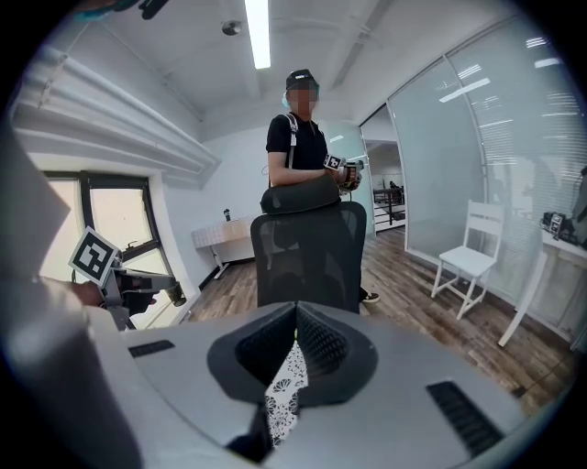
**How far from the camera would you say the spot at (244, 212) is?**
roughly 7.8 ft

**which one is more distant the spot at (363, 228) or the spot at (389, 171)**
the spot at (389, 171)

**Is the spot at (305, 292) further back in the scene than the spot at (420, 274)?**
no

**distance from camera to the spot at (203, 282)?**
roughly 6.1 ft

